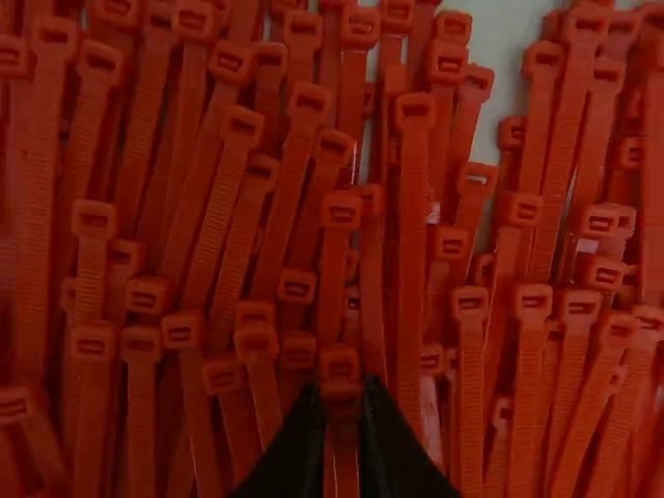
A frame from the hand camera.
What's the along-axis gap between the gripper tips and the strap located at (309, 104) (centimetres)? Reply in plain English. Ignoring sideways offset, the strap located at (309, 104) is ahead of the fingertips along the gripper's axis by 3.2 centimetres.
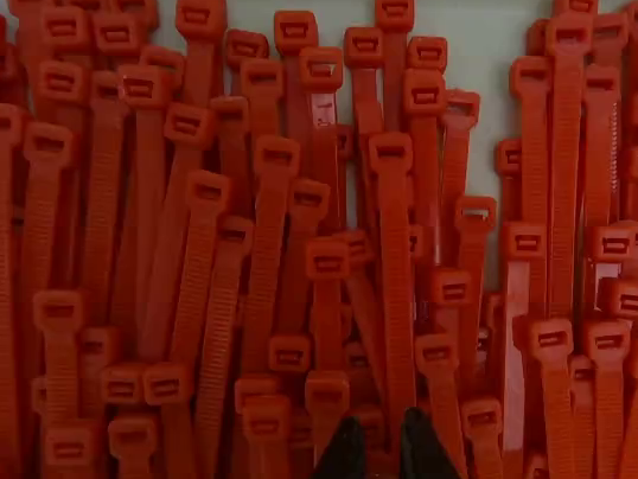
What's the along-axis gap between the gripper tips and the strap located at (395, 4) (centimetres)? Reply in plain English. Ignoring sideways offset, the strap located at (395, 4) is ahead of the fingertips along the gripper's axis by 5.4 centimetres.
